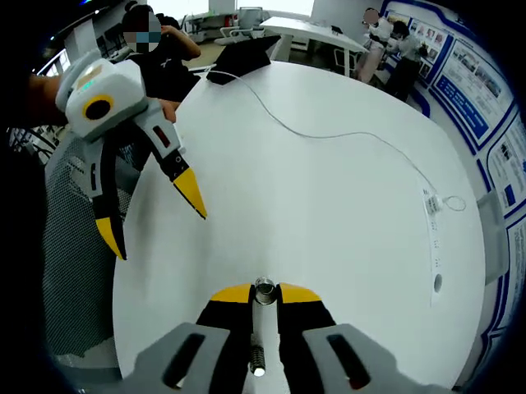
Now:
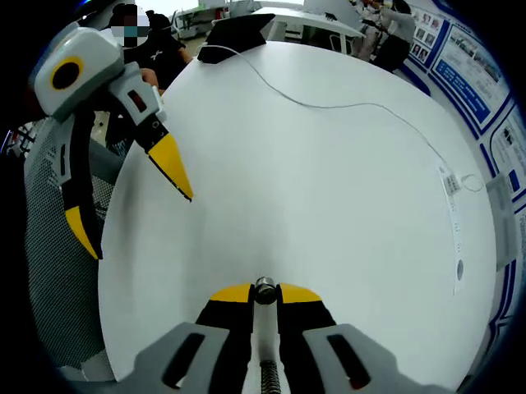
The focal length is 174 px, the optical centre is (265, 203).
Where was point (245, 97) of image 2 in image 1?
[248, 124]
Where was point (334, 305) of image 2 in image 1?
hidden
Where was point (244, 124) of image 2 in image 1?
[247, 151]
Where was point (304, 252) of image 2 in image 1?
[289, 262]
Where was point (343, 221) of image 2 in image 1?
[323, 239]
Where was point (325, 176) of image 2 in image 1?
[311, 200]
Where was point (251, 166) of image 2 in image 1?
[251, 190]
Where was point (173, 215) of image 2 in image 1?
[185, 226]
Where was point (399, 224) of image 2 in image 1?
[375, 243]
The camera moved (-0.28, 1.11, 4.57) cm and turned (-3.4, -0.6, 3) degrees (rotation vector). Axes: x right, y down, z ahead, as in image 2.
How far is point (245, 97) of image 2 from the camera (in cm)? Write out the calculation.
Match in image 1: (248, 124)
Lens distortion: too large to triangulate
Depth ≈ 24.3 cm
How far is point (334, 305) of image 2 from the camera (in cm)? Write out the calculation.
Match in image 1: hidden, so can't triangulate
Depth ≈ 14.3 cm
